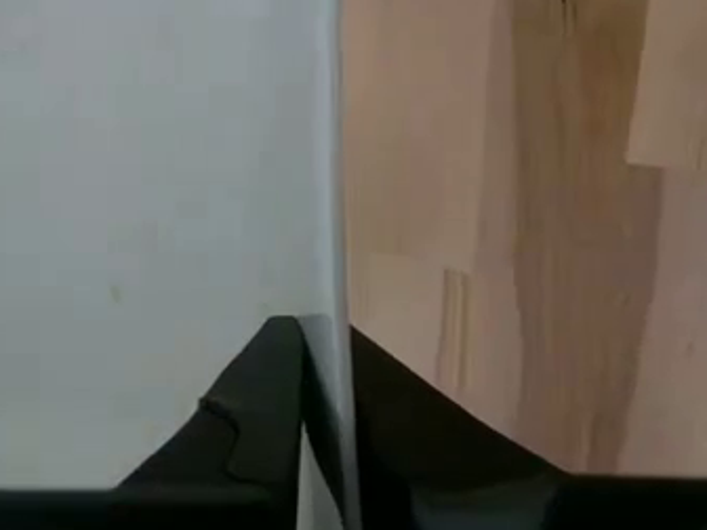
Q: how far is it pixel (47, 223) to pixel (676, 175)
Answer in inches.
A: Approx. 6.8 in
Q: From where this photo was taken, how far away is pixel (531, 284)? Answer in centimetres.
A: Approx. 24.4 cm
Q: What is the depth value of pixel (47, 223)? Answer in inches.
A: Approx. 6.0 in
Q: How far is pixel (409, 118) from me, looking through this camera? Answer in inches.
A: Approx. 9.9 in
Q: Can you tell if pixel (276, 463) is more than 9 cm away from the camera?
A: No
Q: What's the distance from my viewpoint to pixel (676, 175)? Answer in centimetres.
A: Approx. 20.7 cm
